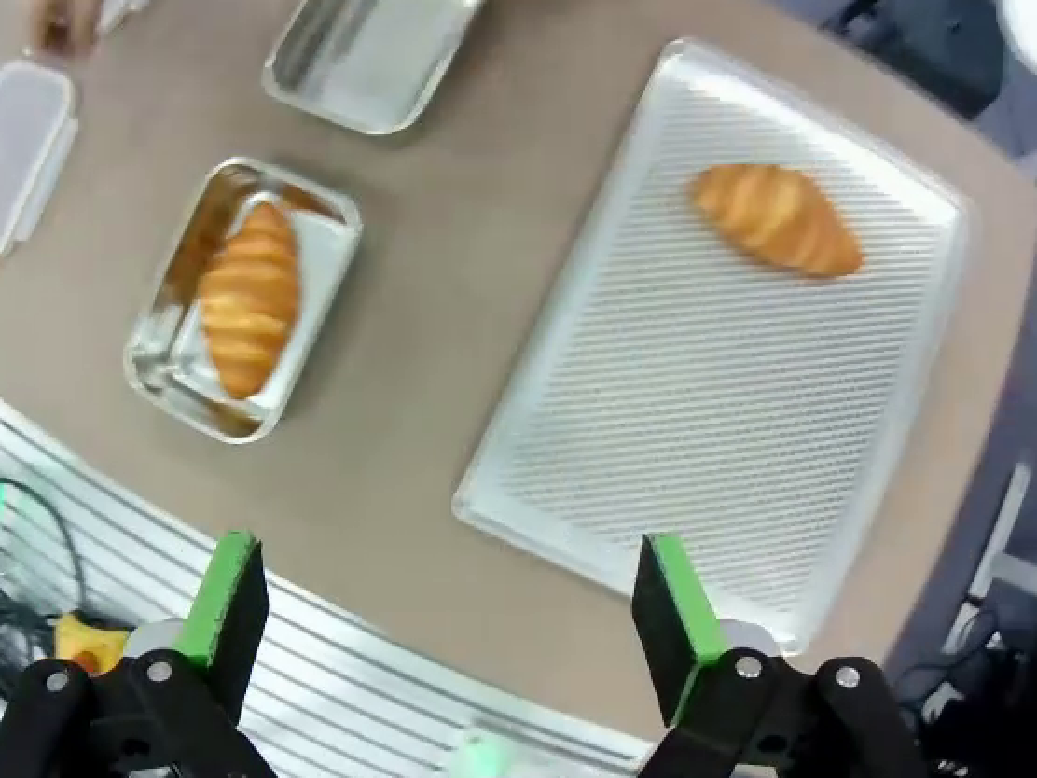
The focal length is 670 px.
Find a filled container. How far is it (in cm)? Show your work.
Location: (243, 295)
Edge pixels: (185, 422), (295, 175)
Size in pixels = √((295 − 185)² + (422 − 175)²) = 270 px
Real size ≈ 19.1 cm
Depth = focal length × real size ÷ size in pixels = 670 × 19.1 ÷ 270 = 47.4 cm
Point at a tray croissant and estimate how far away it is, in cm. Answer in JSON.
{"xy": [773, 219], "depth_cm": 43.2}
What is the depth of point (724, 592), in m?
0.471
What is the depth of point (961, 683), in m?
1.222
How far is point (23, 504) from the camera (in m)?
0.664
